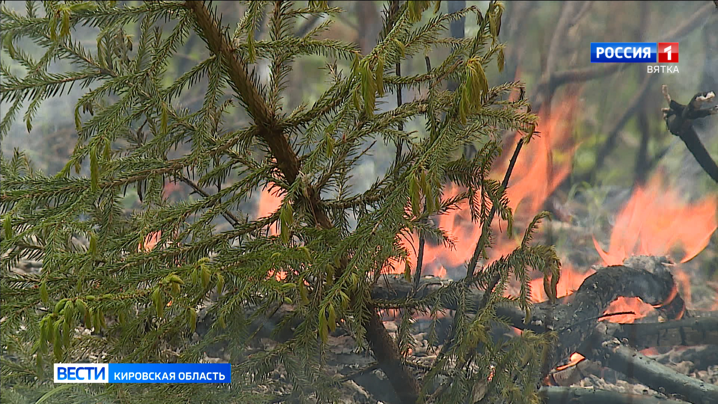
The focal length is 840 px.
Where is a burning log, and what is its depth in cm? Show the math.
Position in the image: (602, 296)
Edges: (545, 329), (668, 272)
Span in the image = sqrt((668 - 545)^2 + (329 - 272)^2) = 136 px
Physical span ≈ 25.0 cm
Distance = focal length * physical span / span in the image = 840 * 25.0 / 136 = 154.4 cm
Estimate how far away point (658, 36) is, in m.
1.497
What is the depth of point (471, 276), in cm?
150.3
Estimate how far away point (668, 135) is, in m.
1.512
